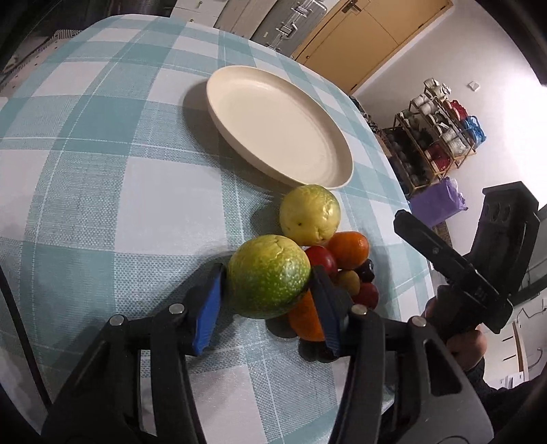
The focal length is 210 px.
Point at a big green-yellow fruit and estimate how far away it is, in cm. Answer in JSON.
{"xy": [268, 270], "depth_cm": 10.9}
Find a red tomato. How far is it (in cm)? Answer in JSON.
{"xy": [318, 255], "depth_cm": 16.4}
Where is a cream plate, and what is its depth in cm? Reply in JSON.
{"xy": [276, 127], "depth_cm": 25.5}
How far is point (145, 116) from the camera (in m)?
0.162
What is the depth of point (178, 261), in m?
0.131
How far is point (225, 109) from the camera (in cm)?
21.7
